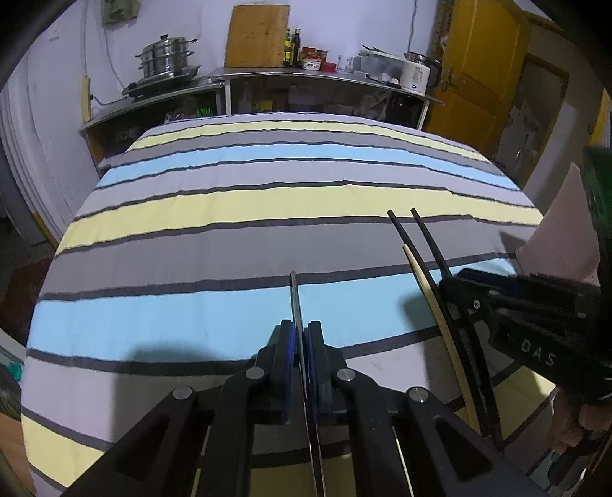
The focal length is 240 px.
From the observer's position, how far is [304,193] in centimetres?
20.2

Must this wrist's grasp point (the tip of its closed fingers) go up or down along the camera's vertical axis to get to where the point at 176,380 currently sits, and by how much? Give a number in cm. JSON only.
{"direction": "down", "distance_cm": 2.6}

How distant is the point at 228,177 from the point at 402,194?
17.6cm

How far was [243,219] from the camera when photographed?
176 millimetres

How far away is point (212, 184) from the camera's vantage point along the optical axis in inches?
7.97

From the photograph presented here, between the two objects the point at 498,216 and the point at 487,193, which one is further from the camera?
the point at 487,193

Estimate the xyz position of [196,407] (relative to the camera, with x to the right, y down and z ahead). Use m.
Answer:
(-0.036, 0.047, 0.063)

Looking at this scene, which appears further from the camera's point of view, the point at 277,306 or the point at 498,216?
the point at 498,216

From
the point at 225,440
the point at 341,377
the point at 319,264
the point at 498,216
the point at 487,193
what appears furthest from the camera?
the point at 487,193

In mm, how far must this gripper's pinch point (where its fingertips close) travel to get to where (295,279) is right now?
32

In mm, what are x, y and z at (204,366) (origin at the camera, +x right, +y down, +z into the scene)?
(-53, 53, 109)

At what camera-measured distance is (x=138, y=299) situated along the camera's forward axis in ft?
0.412

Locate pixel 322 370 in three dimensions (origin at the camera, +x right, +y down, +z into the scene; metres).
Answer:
(0.007, 0.039, 0.083)

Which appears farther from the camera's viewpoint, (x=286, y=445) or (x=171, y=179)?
(x=171, y=179)

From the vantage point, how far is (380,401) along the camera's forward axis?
6.4cm

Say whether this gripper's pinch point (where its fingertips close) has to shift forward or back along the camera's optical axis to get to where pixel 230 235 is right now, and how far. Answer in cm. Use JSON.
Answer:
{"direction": "forward", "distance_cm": 3.4}

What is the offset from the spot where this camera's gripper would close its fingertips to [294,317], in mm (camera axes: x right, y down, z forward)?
(-5, -6, 0)

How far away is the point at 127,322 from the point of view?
0.378 ft

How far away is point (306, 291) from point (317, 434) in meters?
0.083

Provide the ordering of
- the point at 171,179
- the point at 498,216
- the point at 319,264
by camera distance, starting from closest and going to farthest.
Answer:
the point at 319,264, the point at 171,179, the point at 498,216

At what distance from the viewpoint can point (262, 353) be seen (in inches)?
3.76

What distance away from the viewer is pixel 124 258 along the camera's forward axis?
0.142m

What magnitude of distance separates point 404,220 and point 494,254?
0.368 ft

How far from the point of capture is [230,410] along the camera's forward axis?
2.39 inches

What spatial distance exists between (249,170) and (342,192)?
0.096 m

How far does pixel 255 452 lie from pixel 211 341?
0.211ft
